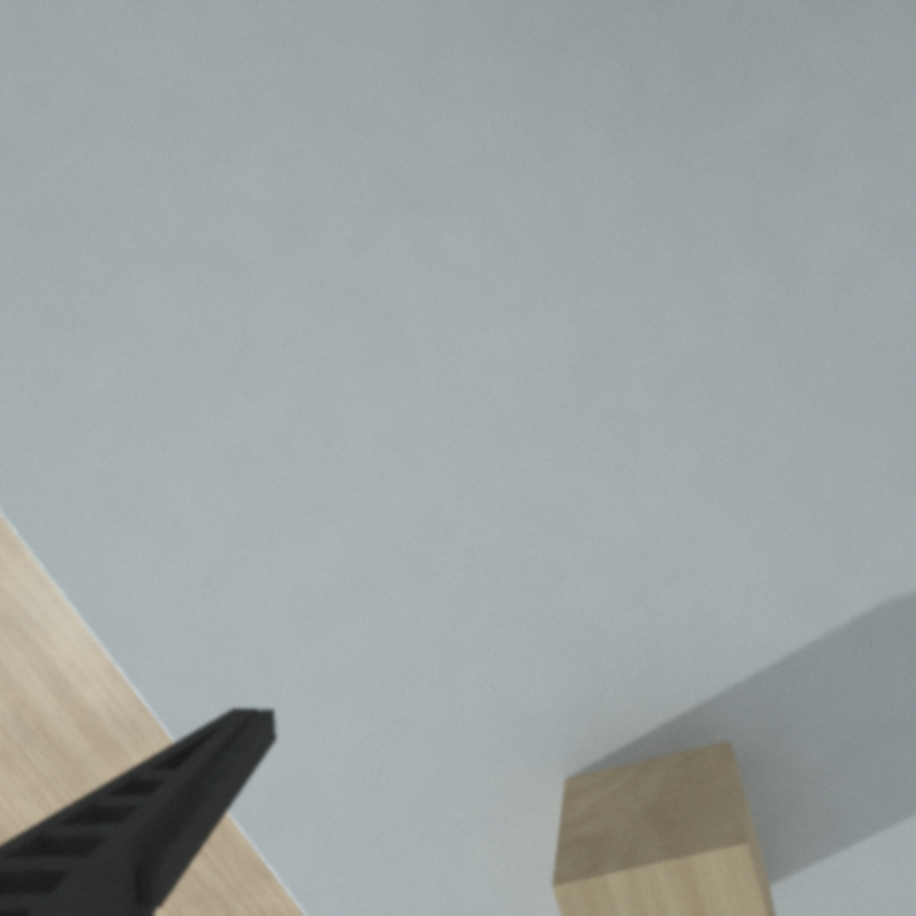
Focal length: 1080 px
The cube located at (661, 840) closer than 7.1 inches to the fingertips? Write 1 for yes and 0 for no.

1

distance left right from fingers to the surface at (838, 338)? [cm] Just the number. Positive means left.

-3.5

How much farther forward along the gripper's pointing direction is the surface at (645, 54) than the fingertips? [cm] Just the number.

7.7

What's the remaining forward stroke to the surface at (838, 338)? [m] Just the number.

0.080

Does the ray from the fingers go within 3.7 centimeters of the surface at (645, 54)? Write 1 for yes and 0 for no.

0

